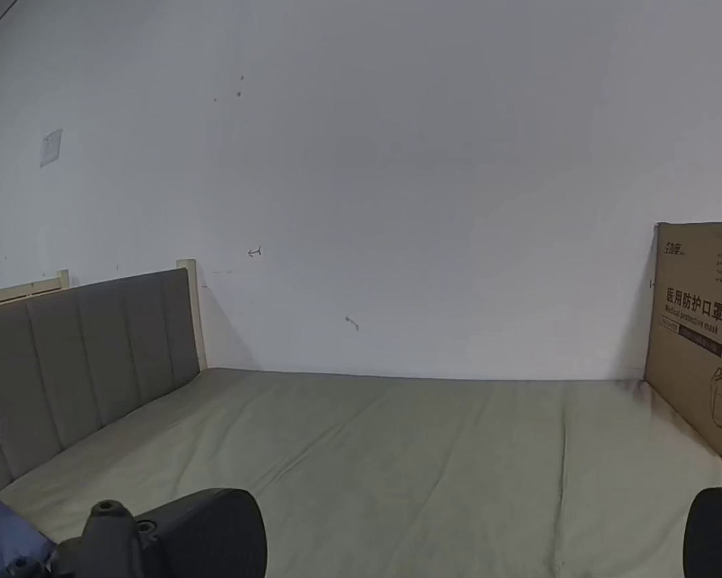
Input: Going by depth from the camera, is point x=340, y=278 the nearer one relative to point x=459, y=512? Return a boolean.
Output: False
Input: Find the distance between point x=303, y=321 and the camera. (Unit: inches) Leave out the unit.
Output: 48.6
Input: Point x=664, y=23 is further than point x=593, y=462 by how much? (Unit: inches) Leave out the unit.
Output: 7.3
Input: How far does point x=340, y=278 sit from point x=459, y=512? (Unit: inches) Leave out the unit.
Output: 31.1
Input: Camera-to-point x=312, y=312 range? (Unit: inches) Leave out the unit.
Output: 48.1
